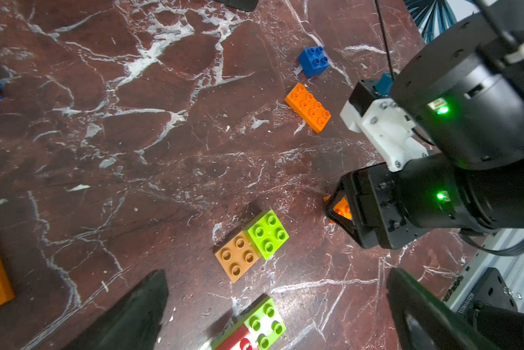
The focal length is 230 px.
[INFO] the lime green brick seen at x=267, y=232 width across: 1.3 inches
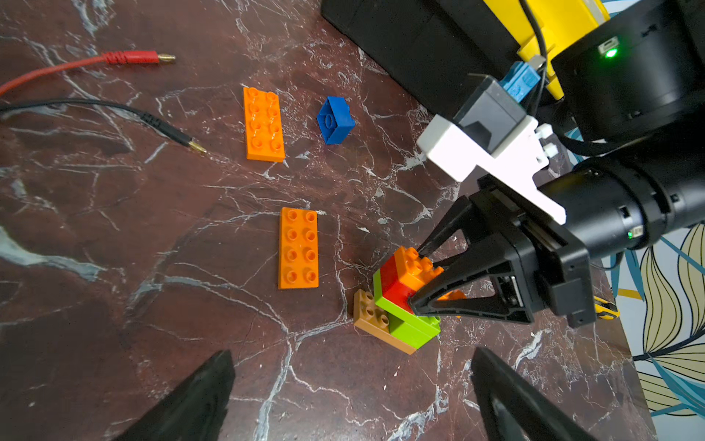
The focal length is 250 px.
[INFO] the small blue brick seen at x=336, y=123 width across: 1.2 inches
